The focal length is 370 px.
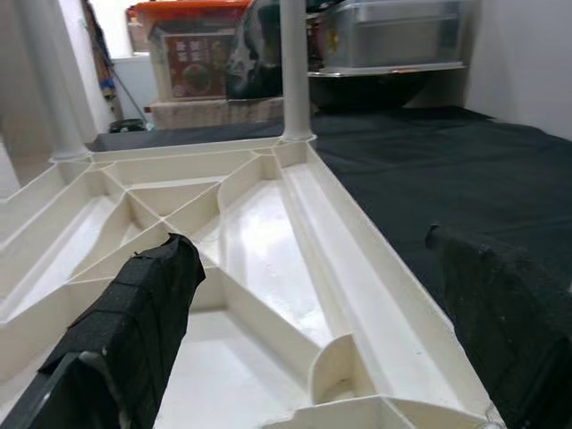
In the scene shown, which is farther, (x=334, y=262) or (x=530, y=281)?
(x=334, y=262)

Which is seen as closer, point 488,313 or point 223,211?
point 488,313

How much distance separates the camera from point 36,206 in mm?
414

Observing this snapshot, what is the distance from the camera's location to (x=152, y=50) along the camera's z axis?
1.078 meters

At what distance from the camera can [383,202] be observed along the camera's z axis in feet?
1.351

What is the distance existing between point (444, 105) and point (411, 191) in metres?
0.548

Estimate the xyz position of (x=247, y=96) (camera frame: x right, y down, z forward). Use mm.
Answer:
(-130, -368, 1114)

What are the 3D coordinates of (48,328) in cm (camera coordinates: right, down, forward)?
(-14.4, 6.7, 21.8)

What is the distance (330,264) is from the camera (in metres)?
0.294

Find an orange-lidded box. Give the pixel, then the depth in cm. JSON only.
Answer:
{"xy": [192, 54], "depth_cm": 107.4}

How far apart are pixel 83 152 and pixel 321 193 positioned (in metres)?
0.334

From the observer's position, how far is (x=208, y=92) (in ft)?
3.695

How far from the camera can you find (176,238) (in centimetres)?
9.5

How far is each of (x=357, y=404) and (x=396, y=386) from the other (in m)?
0.050

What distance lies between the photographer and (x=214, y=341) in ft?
0.749

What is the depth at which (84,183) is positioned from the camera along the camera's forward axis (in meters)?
0.436

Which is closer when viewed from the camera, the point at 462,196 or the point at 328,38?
the point at 462,196

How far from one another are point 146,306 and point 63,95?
49.8cm
